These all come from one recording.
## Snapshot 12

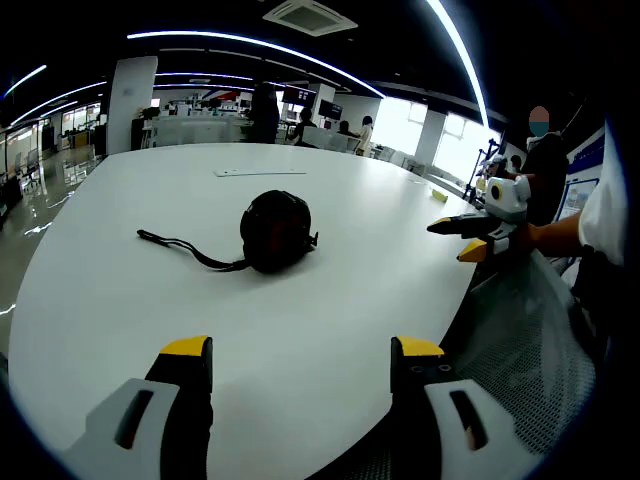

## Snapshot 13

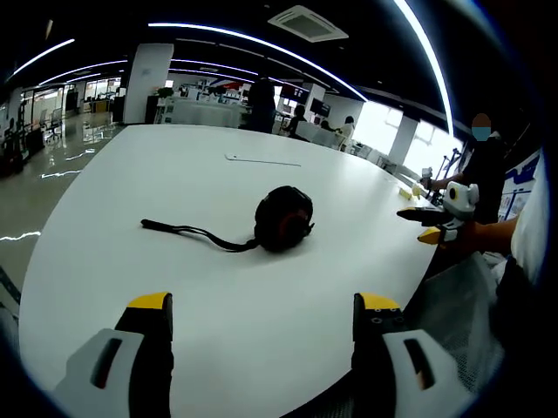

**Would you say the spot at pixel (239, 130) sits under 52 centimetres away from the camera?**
No

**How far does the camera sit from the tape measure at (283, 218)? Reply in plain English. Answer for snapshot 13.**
I'd say 24.2 centimetres.

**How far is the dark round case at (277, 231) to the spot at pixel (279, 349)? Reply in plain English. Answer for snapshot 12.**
My estimate is 12.4 centimetres.

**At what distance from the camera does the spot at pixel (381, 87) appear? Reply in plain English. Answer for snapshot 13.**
The depth is 377.7 centimetres.

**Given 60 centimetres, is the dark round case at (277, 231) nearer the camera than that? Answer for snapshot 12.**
Yes

